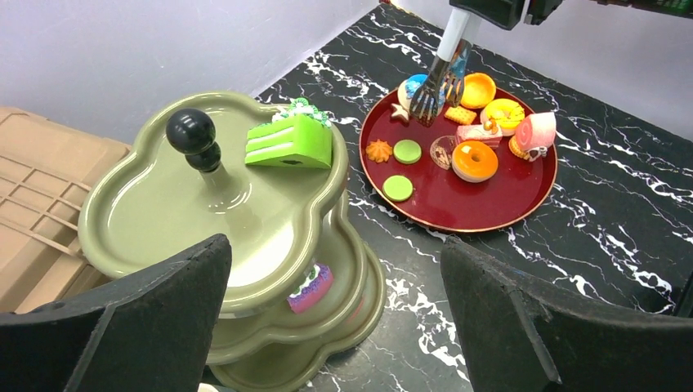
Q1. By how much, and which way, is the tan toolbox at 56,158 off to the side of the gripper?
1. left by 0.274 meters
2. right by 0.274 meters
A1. 1

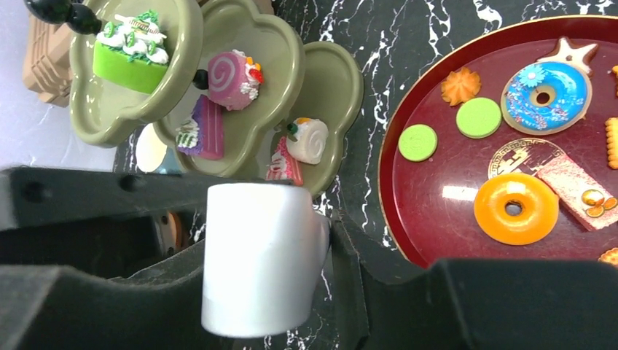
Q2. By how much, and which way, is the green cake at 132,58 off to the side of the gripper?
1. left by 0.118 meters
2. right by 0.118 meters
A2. 1

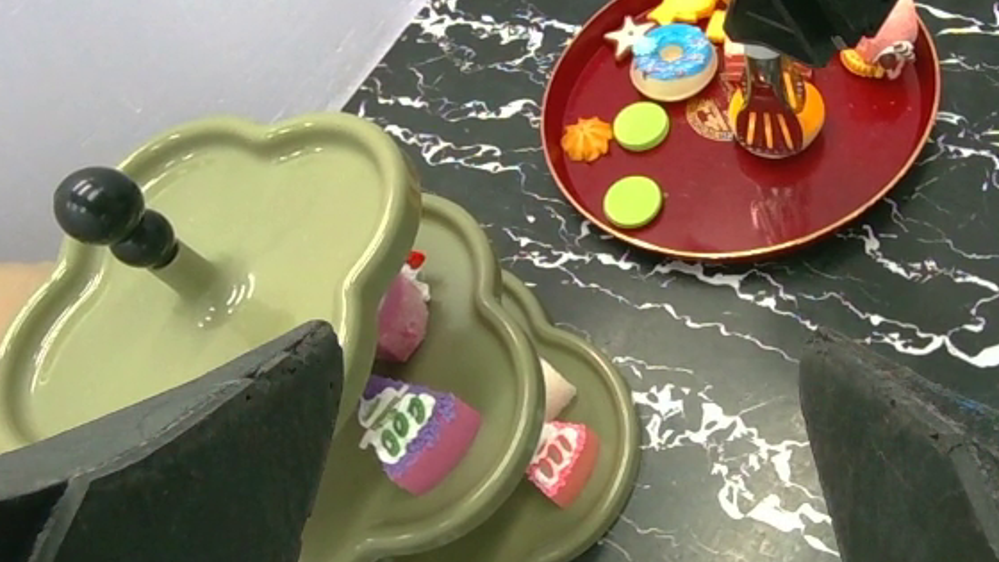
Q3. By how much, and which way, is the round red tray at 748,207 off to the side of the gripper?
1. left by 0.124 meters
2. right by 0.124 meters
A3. 2

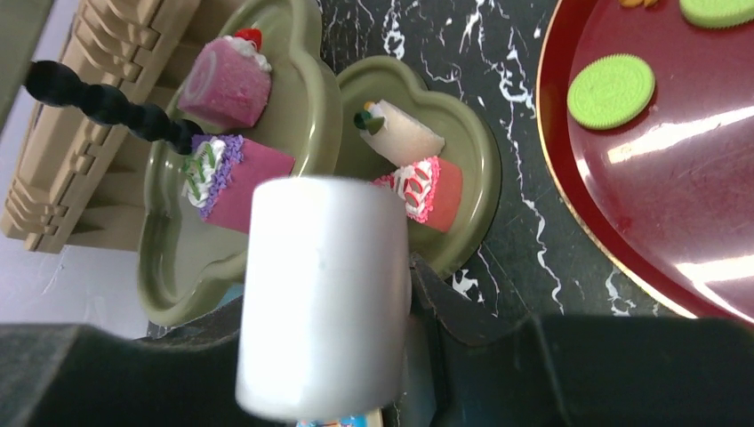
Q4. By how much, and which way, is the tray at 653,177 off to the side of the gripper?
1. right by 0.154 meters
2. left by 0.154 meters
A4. 1

